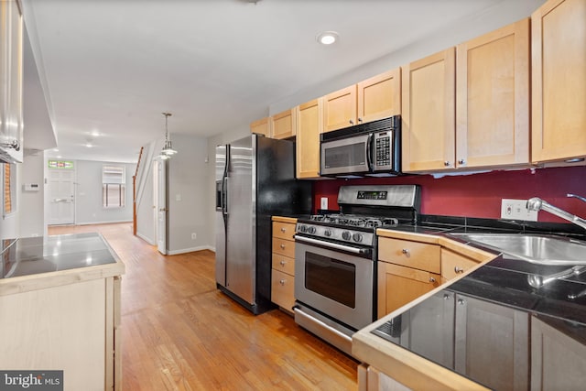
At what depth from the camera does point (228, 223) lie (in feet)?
10.0

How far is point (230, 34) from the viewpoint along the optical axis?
1983 millimetres

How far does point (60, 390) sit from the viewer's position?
112cm

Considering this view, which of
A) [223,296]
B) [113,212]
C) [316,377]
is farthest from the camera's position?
[113,212]

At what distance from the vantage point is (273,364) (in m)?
1.90

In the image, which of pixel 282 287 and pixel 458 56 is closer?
pixel 458 56

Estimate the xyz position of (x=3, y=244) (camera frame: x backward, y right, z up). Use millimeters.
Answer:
(-1642, -1786, -299)

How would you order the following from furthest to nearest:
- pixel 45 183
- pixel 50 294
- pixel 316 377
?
pixel 45 183 > pixel 316 377 > pixel 50 294

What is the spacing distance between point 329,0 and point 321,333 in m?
2.38

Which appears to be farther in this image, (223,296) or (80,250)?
(223,296)

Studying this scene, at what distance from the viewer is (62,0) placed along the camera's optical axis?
1.64 m

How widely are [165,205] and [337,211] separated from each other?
12.5 feet

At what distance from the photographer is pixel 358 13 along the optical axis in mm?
1770

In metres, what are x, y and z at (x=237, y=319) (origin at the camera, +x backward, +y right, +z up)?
(-2.61, -0.54, -1.21)

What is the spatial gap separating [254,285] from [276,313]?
39cm

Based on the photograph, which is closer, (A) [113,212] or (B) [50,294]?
(B) [50,294]

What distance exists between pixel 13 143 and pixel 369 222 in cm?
206

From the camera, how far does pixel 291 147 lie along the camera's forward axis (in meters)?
2.93

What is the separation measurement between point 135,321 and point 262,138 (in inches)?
84.2

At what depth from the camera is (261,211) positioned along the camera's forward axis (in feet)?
8.87

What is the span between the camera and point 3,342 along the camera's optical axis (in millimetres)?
1000

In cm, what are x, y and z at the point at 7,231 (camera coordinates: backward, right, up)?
(-317, -340, -43)

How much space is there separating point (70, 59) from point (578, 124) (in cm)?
353
